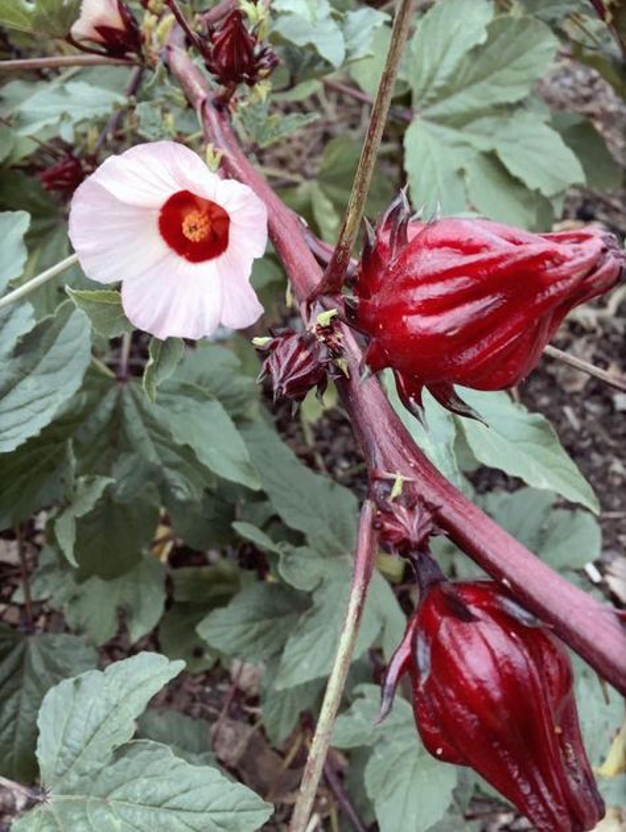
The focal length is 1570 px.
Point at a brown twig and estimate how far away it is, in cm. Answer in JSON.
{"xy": [25, 577], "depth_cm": 59.0}
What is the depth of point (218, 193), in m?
0.419
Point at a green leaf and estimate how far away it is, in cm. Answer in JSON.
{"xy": [95, 717], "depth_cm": 45.4}
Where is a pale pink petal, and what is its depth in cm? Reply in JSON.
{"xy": [114, 235], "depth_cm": 42.9}
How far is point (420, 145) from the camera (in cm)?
63.0
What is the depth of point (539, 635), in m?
0.354
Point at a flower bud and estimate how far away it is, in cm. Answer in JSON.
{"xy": [238, 53], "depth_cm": 45.8}
